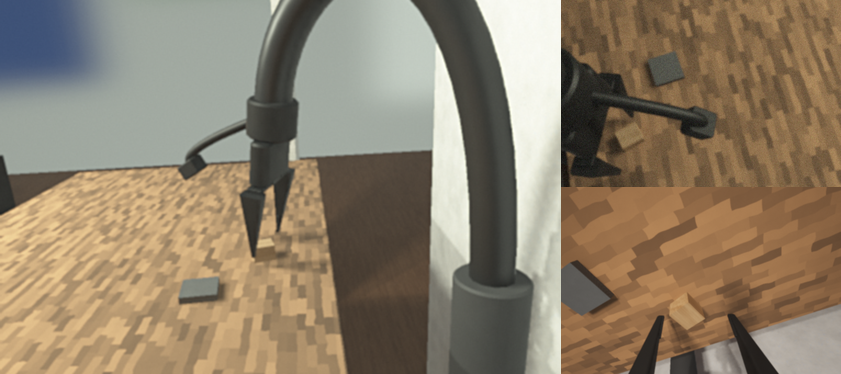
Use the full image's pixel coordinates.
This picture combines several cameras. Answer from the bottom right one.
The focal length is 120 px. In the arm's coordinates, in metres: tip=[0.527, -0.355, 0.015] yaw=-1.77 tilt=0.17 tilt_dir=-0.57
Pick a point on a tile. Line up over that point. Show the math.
Tile: pixel (577, 288)
Where the gripper would land: (693, 306)
Error right in the picture ≈ -0.129 m
Error up in the picture ≈ 0.041 m
Picture right, in the arm's axes = (cos(yaw), sin(yaw)) = (cos(-1.77), sin(-1.77)) = (-0.198, -0.980)
Picture up, in the arm's axes = (-sin(yaw), cos(yaw)) = (0.980, -0.198)
Move = error right × picture right + error up × picture up = -0.129 × (-0.198, -0.980) + 0.041 × (0.980, -0.198) = (0.066, 0.118) m
New position = tip + move = (0.527, -0.355) + (0.066, 0.118) = (0.593, -0.237) m
Distance to move = √(0.066² + 0.118²) = 0.135 m
Lined up already (within 0.02 m)? 0.135 ≥ 0.02, so no
